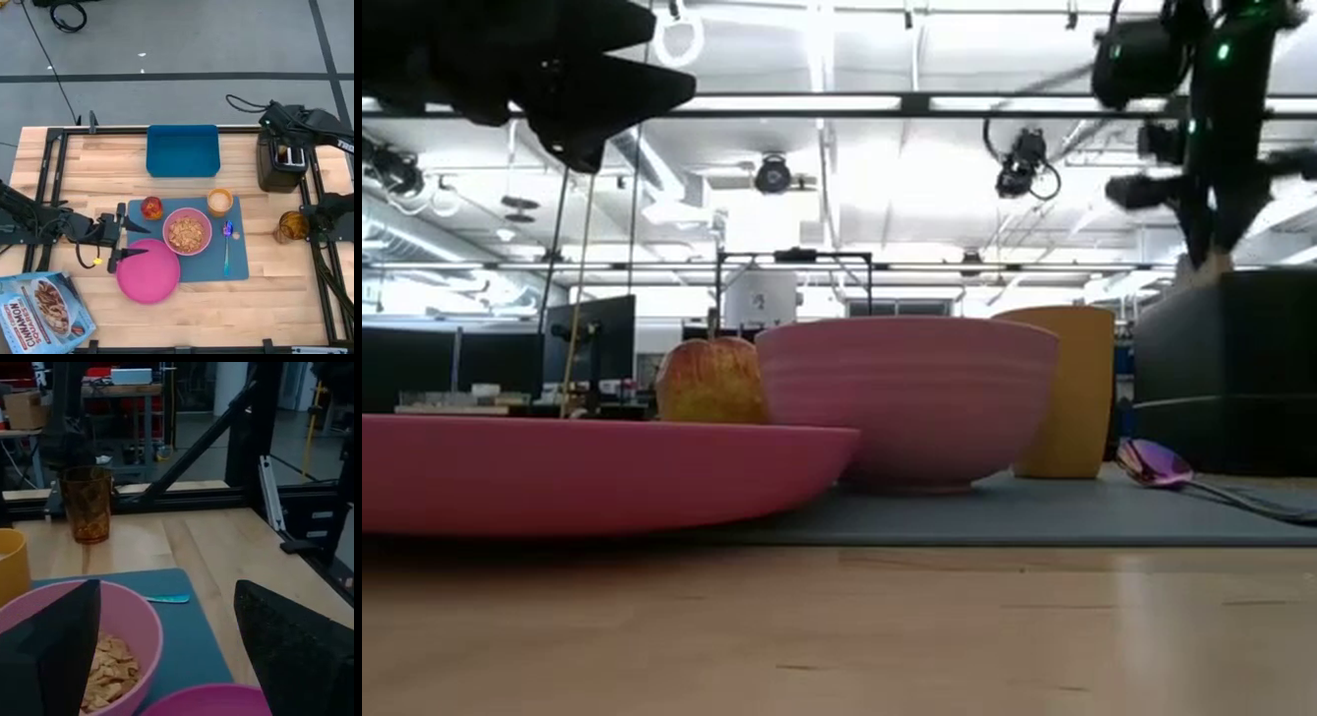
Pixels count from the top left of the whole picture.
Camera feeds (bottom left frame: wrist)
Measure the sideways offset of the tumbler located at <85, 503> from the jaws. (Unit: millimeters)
Left 108 mm

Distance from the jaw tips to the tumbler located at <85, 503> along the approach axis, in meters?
~0.411 m

